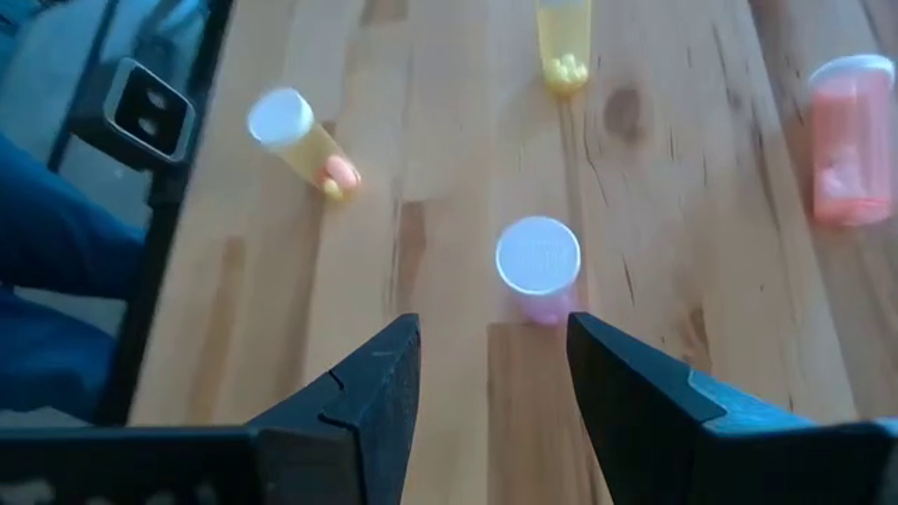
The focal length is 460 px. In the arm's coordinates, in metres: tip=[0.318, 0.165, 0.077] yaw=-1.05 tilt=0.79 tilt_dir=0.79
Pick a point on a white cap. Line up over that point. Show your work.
White cap: pixel (536, 267)
Going straight down, the gripper lands at: (539, 375)
Offset right in the picture ~ 0.006 m
Offset up in the picture ~ 0.028 m
Picture right, in the arm's axes = (cos(yaw), sin(yaw)) = (cos(-1.05), sin(-1.05)) = (0.498, -0.867)
Picture up, in the arm's axes = (-sin(yaw), cos(yaw)) = (0.867, 0.498)
Move = offset right * picture right + offset up * picture up = 0.006 * (0.498, -0.867) + 0.028 * (0.867, 0.498) = (0.027, 0.009) m
New position = tip + move = (0.318, 0.165) + (0.027, 0.009) = (0.345, 0.174) m
Length of the move = sqrt(0.027**2 + 0.009**2) = 0.028 m
Lined up before moving (within 0.02 m)? 0.028 >= 0.02, so no
